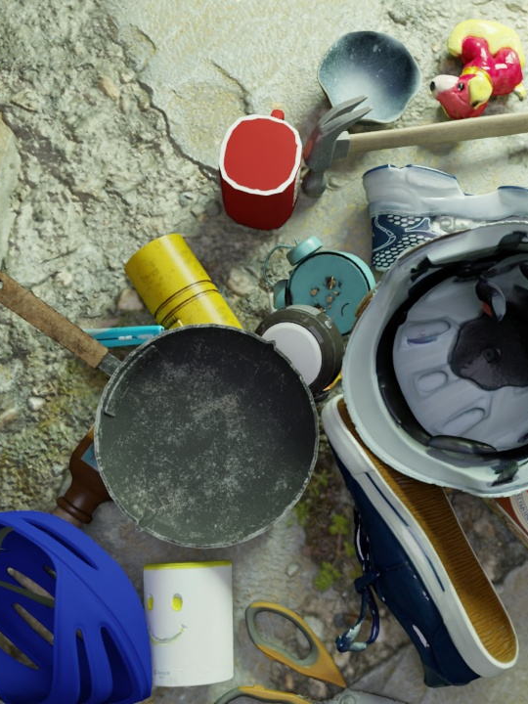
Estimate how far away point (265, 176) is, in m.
0.885
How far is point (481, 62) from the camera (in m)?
0.949
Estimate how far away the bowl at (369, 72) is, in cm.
97.1
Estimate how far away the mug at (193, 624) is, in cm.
83.0
